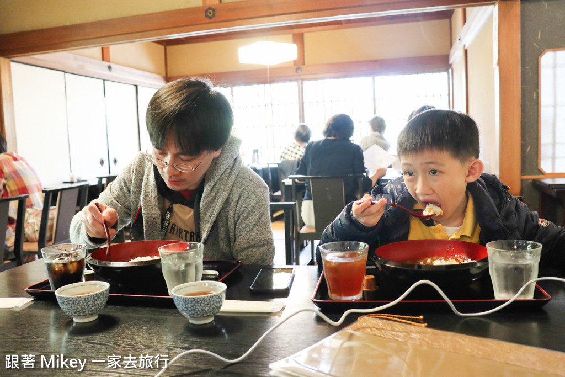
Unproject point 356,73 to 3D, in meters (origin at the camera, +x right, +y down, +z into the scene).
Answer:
(1.17, -1.82, 6.72)

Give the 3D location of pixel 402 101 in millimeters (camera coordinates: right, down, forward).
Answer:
(1935, -1396, 6840)

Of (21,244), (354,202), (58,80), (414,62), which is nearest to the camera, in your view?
(354,202)

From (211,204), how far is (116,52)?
18.7 feet

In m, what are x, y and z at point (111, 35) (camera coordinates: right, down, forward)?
(-1.47, -1.32, 3.65)

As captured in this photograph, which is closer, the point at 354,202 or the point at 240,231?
the point at 354,202

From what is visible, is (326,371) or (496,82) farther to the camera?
(496,82)

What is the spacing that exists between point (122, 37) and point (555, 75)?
10.8 feet

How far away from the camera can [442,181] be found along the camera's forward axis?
3.84 feet

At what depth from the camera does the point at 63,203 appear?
2.89 m

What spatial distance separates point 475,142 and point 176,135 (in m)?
0.85

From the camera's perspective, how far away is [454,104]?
6.35 m

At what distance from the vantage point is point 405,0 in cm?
300

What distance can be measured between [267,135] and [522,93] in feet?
16.7

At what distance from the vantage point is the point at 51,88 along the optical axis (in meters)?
5.13

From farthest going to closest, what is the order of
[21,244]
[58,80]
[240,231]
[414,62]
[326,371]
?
[414,62] > [58,80] > [21,244] > [240,231] > [326,371]

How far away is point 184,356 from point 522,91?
9.45 feet

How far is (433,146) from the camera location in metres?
1.16

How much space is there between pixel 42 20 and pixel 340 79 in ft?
14.2

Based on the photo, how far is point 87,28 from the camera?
3.72 m

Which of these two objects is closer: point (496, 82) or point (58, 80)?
point (496, 82)

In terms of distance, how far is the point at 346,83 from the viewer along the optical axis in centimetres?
696

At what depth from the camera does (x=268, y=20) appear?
129 inches
